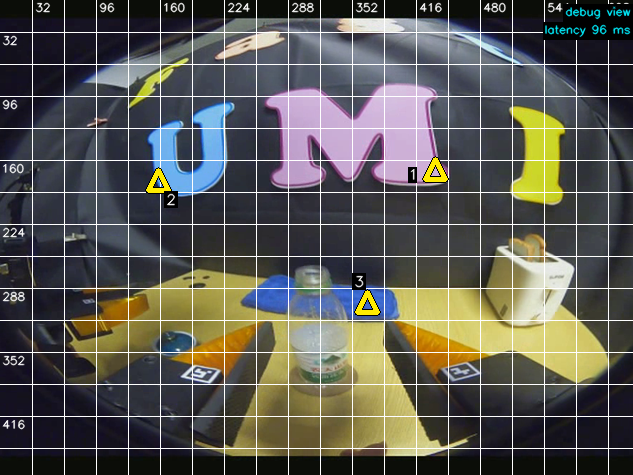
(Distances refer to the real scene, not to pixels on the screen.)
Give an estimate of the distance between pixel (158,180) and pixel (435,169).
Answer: 758 mm.
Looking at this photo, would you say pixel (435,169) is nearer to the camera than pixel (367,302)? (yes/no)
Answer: Yes.
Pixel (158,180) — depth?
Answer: 510 mm.
